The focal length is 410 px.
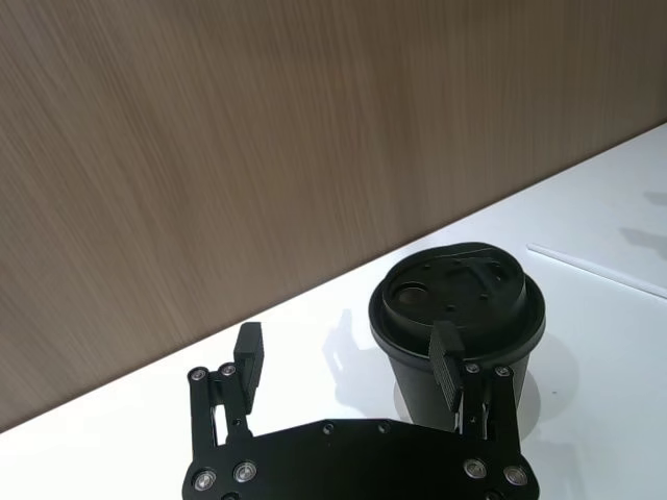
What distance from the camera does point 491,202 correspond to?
499mm

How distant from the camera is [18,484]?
29.3 centimetres

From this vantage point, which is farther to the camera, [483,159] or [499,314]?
[483,159]

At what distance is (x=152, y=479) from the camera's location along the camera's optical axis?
0.275 meters

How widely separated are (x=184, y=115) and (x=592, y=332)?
1.136ft

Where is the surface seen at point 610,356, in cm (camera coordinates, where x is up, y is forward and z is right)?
(-7.2, 27.8, 19.0)

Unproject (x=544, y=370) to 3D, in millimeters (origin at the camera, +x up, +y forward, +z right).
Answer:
(-81, 278, 145)

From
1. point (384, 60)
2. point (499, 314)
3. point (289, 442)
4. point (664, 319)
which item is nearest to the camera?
point (289, 442)

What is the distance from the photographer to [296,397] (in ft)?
1.006

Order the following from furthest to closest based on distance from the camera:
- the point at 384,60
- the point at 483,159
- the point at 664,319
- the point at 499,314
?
the point at 483,159
the point at 384,60
the point at 664,319
the point at 499,314

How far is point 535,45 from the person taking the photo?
0.436m

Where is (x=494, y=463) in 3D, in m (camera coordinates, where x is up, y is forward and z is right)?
(-0.056, 0.108, 0.043)

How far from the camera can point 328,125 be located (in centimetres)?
36.8

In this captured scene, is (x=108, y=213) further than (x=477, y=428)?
Yes

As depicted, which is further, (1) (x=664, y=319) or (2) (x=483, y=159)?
(2) (x=483, y=159)

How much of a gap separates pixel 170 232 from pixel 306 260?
0.132m

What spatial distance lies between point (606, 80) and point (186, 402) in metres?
0.597

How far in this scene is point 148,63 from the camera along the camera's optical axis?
0.290 metres

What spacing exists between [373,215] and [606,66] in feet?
1.165

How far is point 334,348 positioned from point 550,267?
0.211 m

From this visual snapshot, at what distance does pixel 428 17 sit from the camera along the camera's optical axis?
0.371 m

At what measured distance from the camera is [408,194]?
43.7cm

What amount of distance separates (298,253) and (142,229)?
0.143 meters
